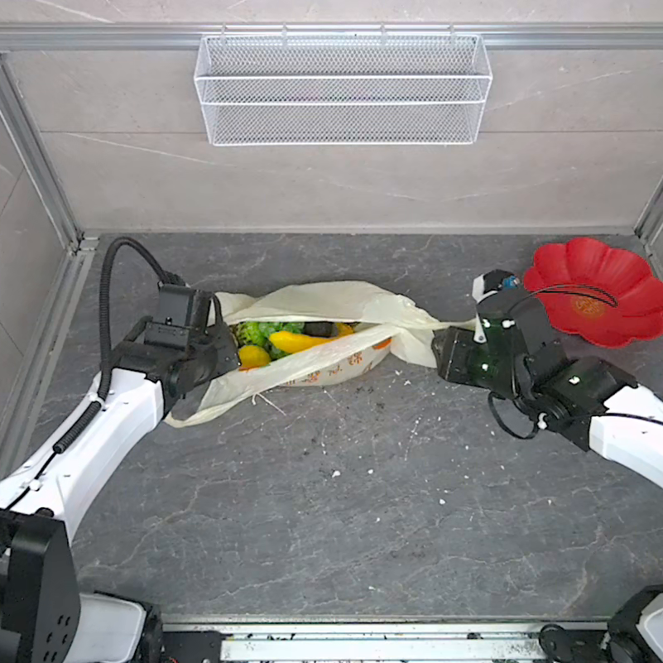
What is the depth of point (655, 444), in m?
0.517
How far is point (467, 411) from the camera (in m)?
0.980
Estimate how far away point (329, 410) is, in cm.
98.5
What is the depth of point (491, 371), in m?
0.686
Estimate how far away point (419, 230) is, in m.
1.245
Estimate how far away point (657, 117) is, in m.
1.067
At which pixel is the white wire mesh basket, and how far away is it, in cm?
(246, 98), 95.5 cm
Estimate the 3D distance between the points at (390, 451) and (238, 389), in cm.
26.3
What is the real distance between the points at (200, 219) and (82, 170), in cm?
24.1
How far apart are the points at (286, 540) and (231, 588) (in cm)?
9.4
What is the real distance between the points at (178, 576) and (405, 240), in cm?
72.0
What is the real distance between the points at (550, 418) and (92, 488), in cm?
41.9
